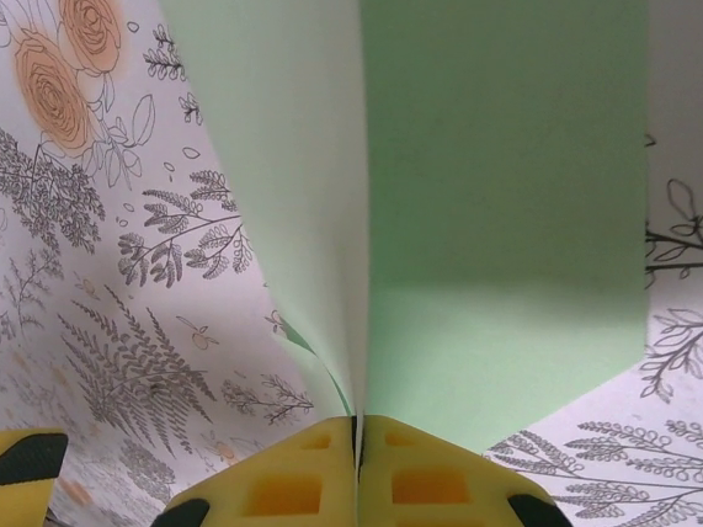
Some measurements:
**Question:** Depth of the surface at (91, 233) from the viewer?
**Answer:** Approximately 199 mm

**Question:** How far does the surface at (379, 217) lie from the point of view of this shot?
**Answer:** Approximately 116 mm

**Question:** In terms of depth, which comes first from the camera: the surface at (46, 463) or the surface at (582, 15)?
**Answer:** The surface at (582, 15)

